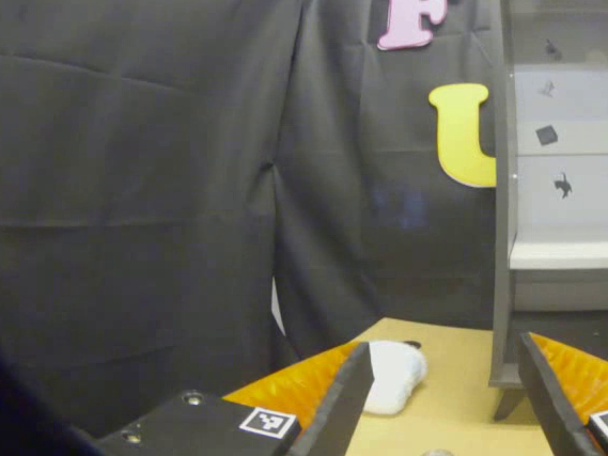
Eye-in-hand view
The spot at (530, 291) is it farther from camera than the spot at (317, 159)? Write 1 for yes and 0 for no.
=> 0
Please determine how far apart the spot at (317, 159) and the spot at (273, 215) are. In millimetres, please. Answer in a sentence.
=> It comes to 262 mm.
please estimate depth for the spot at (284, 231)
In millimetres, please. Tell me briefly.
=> Depth: 1178 mm.
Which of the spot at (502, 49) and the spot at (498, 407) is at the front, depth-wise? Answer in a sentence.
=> That's the spot at (502, 49).
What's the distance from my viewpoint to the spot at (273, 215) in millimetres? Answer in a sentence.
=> It's 1169 mm away.
